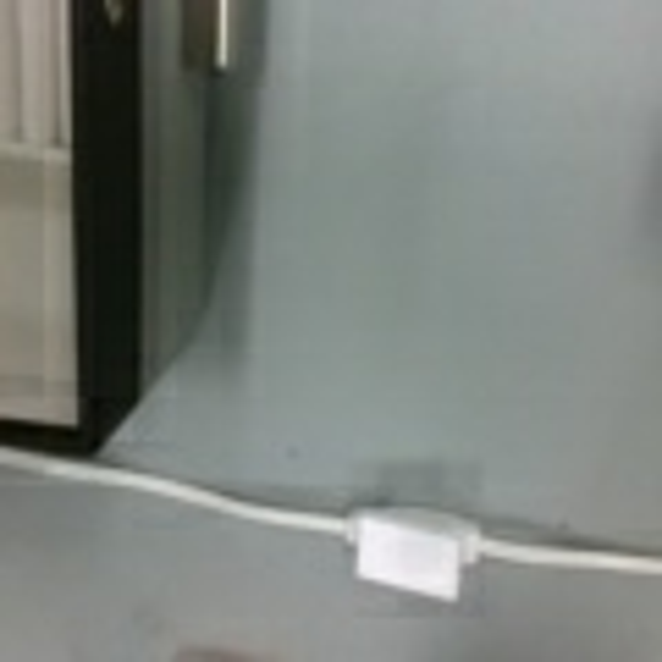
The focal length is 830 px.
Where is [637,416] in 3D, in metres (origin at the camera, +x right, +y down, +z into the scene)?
(0.113, 0.024, 0.341)

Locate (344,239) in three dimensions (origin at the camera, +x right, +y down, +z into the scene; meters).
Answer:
(-0.005, -0.047, 0.333)

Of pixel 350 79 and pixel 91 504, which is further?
pixel 91 504

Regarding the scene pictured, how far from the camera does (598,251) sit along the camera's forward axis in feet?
1.053

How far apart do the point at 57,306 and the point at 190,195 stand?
0.072 m

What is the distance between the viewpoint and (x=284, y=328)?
0.349 meters

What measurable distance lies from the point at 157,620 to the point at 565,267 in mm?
258

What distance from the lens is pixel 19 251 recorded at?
261 millimetres

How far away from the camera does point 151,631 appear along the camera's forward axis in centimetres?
41.5

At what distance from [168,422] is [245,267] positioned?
81 mm

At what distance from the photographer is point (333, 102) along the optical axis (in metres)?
0.315

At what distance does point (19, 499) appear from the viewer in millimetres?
404

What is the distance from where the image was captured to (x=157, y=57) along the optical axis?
25.7 cm

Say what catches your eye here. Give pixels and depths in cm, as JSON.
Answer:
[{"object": "small white connector", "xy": [405, 554], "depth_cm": 35.0}]

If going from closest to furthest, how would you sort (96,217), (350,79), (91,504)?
(96,217), (350,79), (91,504)

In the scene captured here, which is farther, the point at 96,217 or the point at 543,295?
the point at 543,295

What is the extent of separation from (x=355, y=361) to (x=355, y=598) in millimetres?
119

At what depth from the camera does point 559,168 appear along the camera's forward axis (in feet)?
1.024
